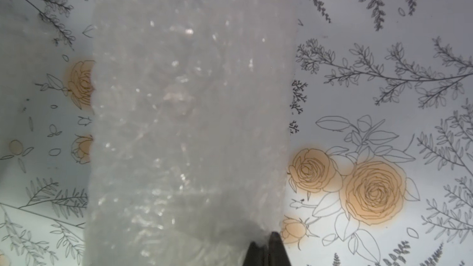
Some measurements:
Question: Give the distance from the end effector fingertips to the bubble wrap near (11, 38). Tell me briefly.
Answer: 19.0 cm away.

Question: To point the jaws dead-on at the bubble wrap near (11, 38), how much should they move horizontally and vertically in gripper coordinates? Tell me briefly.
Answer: Move 15.8 cm to the left and 7.3 cm up.

